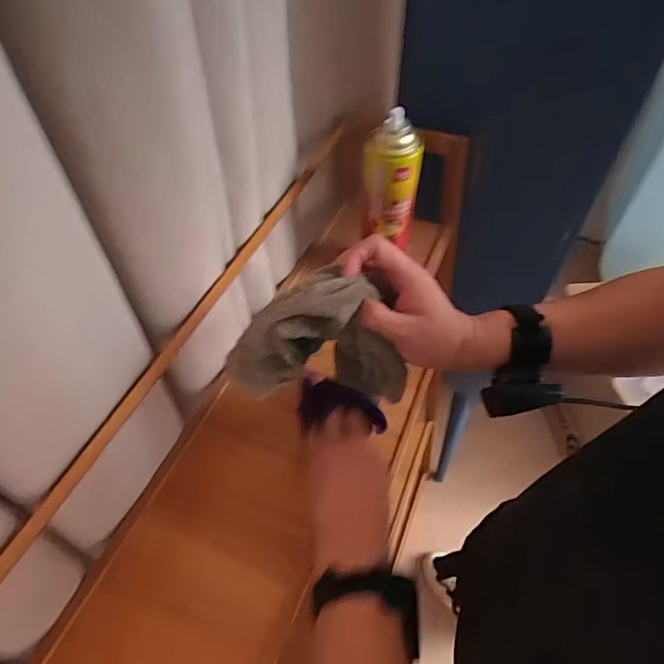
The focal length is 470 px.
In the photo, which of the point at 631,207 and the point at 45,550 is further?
the point at 631,207

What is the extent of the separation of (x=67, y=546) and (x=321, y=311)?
0.36 metres

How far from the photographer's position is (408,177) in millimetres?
593

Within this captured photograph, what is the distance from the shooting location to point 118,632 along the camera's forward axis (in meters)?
0.45

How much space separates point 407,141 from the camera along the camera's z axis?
1.878 ft

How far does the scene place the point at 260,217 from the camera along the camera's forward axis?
59.8cm

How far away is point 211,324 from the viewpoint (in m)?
0.62

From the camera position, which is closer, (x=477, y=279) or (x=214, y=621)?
(x=214, y=621)

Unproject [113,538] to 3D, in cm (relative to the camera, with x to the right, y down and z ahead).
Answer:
(-23.5, 22.2, 50.7)

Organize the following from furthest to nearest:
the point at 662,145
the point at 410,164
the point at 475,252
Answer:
the point at 662,145
the point at 475,252
the point at 410,164

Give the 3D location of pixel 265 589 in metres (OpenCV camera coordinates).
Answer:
(-0.069, 0.267, 0.489)

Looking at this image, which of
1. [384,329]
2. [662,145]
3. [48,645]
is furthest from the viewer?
[662,145]

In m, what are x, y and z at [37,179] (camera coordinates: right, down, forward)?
(-0.183, -0.095, 0.293)

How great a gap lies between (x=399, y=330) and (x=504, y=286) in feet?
1.72

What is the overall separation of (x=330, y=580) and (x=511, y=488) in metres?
1.35

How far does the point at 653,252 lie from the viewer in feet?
5.16

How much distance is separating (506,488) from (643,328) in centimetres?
127.7

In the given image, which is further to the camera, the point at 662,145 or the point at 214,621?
the point at 662,145

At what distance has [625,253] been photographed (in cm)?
158.4

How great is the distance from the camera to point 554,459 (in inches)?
59.33

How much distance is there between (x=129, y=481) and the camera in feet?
1.71

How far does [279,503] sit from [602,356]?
1.190ft

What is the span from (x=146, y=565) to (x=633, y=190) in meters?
1.69
